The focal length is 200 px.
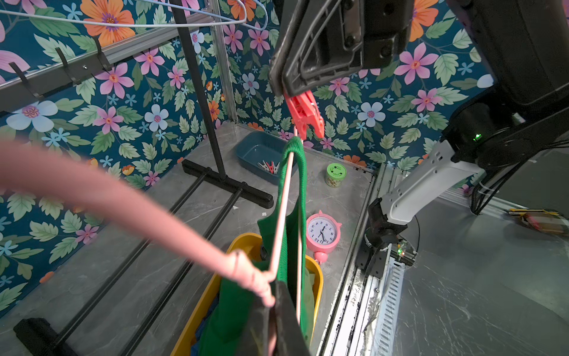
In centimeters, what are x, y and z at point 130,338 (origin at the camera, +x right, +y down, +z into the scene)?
(-33.5, 34.7, 46.0)

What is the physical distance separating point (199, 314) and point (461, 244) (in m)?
0.745

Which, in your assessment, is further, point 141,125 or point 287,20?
point 141,125

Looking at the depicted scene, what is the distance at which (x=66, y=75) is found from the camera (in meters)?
0.438

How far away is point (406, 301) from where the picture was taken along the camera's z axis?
1.635 feet

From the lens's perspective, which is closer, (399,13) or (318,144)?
(399,13)

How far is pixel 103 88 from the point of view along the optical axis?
531 mm

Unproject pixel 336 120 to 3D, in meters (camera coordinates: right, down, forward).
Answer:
(0.238, -0.214, 0.773)

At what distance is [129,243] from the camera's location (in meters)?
0.611

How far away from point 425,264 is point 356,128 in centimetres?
46.4

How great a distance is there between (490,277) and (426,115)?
0.449m

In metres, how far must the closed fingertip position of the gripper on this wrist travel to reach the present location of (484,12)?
0.313

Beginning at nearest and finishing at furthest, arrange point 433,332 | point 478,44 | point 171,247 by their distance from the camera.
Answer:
point 171,247, point 478,44, point 433,332

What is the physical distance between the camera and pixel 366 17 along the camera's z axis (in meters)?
0.140

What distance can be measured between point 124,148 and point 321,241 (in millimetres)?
671

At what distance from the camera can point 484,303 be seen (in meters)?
0.491

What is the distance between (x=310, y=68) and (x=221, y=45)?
2.681 feet

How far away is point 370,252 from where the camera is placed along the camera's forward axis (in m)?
0.564

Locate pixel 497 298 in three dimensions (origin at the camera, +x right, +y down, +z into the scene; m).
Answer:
(0.560, 0.279, 0.498)

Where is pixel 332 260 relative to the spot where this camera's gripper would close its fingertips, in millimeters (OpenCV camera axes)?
(164, 169, 475)

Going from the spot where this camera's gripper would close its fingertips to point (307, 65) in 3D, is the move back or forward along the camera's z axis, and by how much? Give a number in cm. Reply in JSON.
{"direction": "forward", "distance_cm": 3.7}

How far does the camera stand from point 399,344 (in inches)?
17.57

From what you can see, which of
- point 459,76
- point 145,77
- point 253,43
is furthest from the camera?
point 253,43

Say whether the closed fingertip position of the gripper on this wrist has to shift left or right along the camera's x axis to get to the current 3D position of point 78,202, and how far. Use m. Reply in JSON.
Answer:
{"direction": "left", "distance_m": 0.034}

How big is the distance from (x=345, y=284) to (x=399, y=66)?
0.589m

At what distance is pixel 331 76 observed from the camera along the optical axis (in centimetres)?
14.3

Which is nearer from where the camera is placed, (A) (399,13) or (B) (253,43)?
(A) (399,13)
